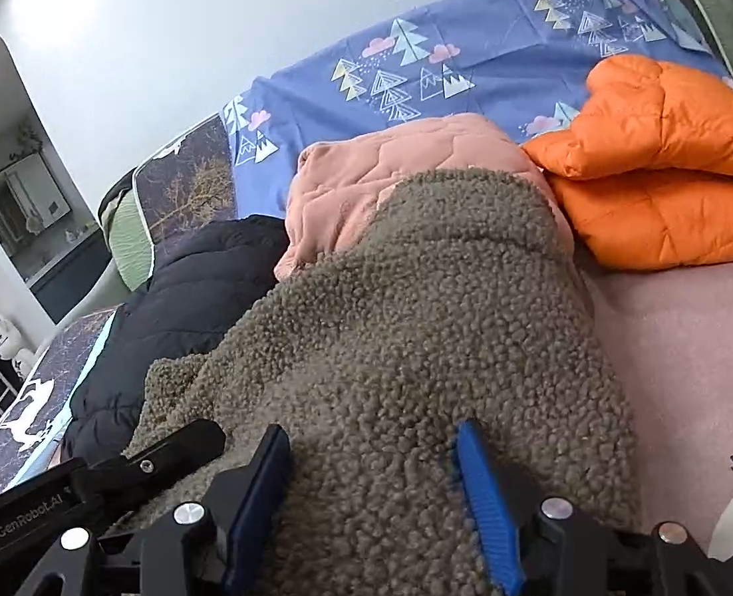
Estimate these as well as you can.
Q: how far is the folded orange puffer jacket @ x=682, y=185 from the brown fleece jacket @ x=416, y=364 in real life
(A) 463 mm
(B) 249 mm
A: B
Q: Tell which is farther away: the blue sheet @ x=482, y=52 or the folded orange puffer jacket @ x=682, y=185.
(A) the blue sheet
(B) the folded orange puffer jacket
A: A
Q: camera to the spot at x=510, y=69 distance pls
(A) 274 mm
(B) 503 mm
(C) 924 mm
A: C
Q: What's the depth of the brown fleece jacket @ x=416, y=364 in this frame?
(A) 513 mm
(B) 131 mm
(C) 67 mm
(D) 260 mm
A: B
